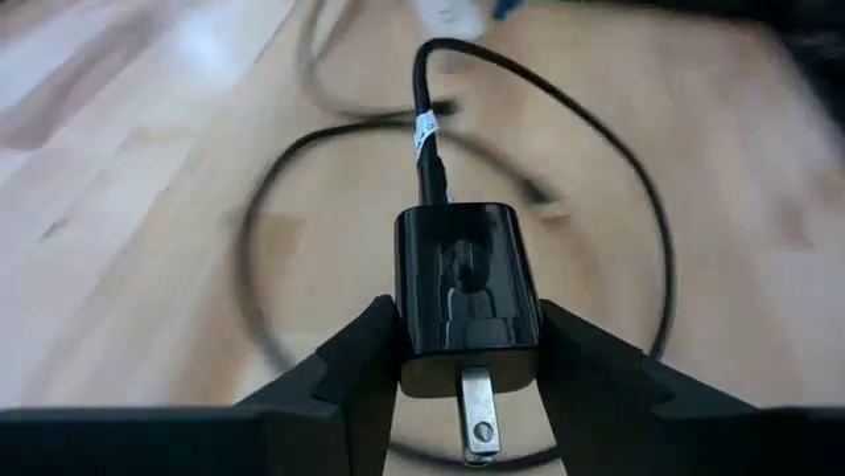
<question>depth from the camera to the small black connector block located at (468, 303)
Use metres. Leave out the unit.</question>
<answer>0.091</answer>
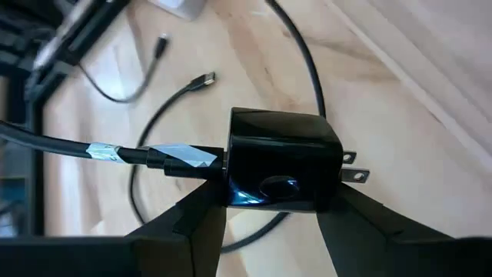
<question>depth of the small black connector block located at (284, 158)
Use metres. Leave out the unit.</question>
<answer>0.084</answer>
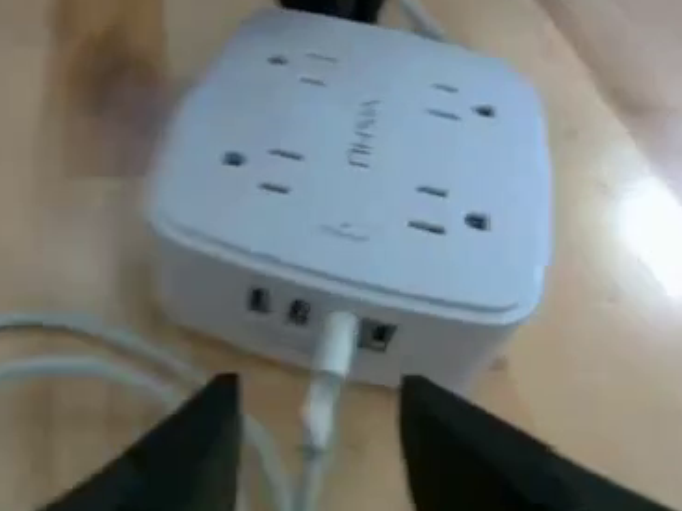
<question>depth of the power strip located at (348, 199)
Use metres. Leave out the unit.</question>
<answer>0.143</answer>
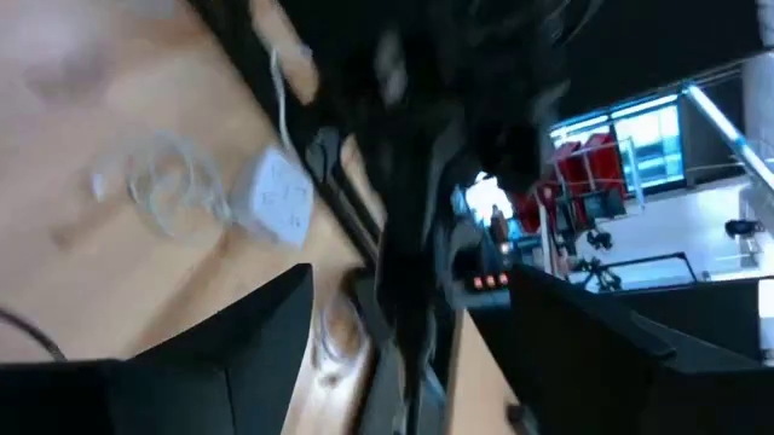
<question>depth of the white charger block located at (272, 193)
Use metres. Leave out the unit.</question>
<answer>0.479</answer>
